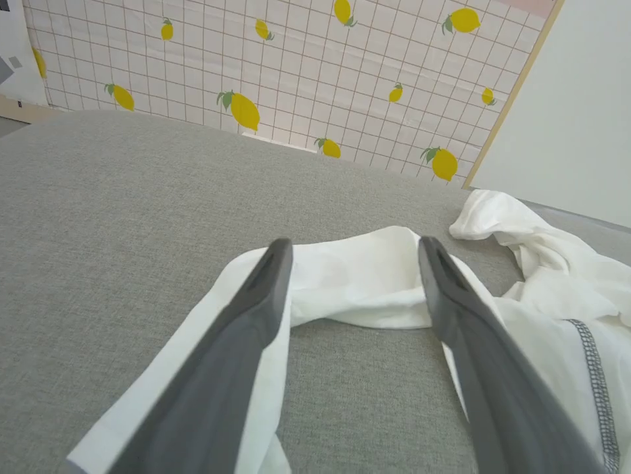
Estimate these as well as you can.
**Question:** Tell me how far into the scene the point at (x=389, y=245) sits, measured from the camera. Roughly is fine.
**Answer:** 10 inches.

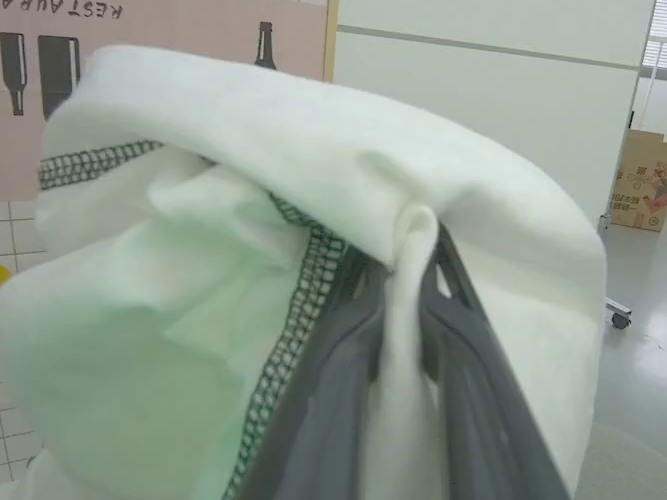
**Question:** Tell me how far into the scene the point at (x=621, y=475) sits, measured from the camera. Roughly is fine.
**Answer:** 24 inches.

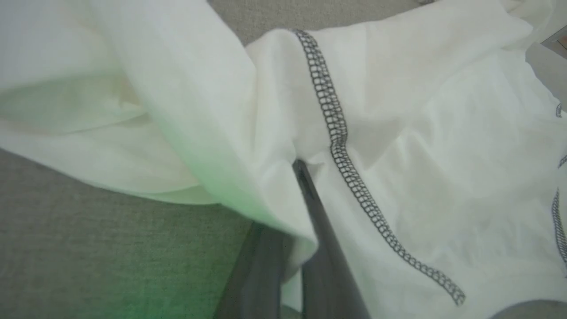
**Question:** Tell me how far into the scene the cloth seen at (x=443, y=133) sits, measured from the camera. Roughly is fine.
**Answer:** 5 inches.

